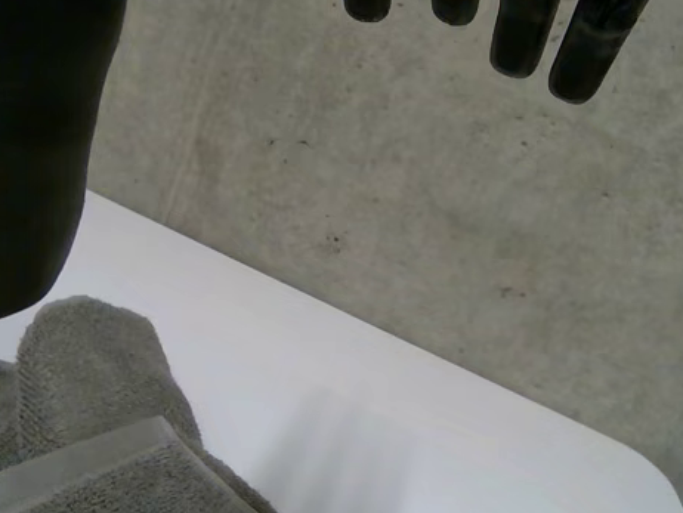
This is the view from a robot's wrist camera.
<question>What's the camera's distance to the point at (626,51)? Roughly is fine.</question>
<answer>approximately 22 inches</answer>
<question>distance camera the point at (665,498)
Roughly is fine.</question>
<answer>approximately 24 inches</answer>
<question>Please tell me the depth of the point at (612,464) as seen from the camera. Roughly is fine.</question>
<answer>approximately 25 inches</answer>
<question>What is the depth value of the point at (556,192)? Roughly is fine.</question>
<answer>approximately 24 inches</answer>
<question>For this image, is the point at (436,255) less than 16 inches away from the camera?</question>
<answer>no</answer>
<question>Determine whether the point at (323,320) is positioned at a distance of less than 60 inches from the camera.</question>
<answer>yes</answer>
